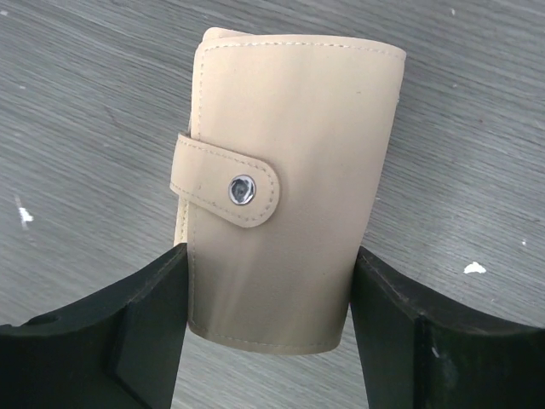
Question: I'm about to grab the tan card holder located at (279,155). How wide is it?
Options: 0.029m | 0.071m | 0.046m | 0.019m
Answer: 0.071m

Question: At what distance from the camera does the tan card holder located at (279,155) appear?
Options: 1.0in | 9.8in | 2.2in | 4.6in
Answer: 4.6in

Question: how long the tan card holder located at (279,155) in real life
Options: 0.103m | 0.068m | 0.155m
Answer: 0.103m

